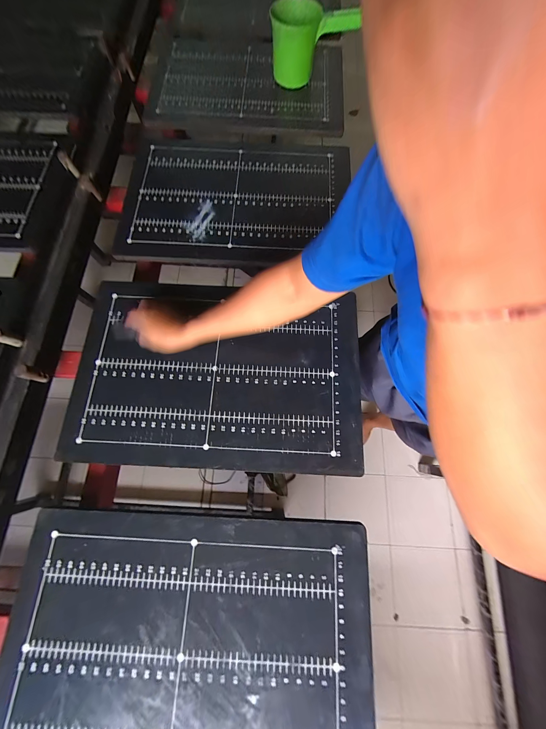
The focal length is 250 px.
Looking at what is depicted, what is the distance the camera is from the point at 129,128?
0.832 m

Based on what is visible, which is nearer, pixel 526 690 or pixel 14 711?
pixel 14 711

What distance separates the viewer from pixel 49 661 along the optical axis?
0.400m

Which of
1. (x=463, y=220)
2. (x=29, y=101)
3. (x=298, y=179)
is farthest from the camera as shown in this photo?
(x=29, y=101)

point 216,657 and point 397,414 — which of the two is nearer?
point 216,657

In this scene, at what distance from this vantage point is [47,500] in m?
1.229

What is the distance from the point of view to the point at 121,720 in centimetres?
38.5

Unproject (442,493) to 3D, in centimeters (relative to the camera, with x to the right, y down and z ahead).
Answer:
(87.7, 66.8, 129.2)

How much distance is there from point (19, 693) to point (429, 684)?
5.564 ft

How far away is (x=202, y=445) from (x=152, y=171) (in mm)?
731

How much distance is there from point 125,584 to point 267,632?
25.4cm

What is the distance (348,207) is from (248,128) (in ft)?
2.465

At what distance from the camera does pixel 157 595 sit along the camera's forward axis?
0.421 metres

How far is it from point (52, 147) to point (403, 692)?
8.183ft

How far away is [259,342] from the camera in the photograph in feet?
1.826

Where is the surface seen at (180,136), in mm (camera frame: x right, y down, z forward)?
(-287, -712, 778)

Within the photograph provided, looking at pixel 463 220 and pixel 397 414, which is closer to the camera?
pixel 463 220

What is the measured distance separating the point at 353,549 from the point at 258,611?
190 millimetres

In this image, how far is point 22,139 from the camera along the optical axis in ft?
2.360

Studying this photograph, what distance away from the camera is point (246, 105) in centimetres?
76.3

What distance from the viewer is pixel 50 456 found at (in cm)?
133.7

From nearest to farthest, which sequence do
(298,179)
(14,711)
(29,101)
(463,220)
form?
(463,220) → (14,711) → (298,179) → (29,101)

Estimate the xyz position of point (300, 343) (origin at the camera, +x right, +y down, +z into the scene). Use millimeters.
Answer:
(61, -47, 557)
